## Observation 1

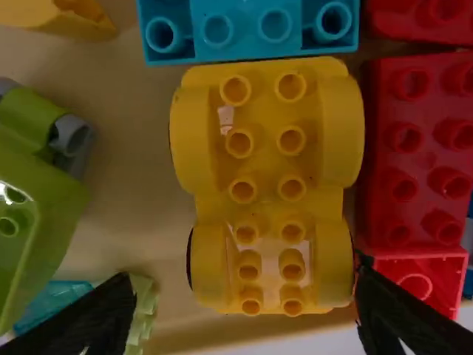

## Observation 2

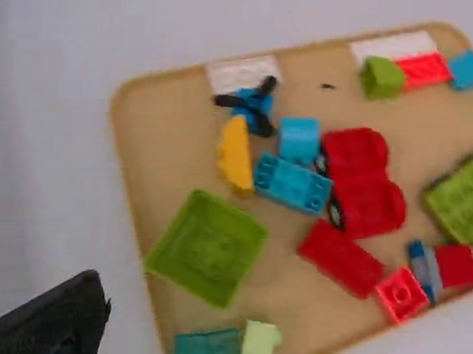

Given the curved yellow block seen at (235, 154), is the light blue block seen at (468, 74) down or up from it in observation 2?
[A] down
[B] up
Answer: B
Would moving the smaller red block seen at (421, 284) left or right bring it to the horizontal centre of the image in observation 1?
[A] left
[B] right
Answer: A
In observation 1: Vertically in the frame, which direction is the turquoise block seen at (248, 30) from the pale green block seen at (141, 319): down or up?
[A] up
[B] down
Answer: A
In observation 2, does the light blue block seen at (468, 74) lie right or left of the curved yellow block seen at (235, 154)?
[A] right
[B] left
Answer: A
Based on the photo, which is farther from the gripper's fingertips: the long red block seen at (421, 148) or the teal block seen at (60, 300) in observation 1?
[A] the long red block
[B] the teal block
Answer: B
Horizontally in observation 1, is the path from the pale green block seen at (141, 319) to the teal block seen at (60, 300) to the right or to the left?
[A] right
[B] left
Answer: B
